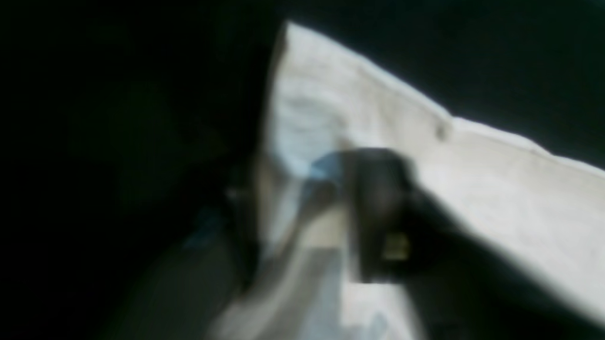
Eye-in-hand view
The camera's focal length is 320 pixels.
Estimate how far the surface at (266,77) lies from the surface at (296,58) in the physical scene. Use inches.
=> 0.5
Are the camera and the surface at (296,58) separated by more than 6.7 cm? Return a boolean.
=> true
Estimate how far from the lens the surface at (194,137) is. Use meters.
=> 0.111
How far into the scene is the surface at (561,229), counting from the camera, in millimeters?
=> 136
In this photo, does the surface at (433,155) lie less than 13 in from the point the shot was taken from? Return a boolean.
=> true
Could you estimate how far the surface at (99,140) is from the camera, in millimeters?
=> 107
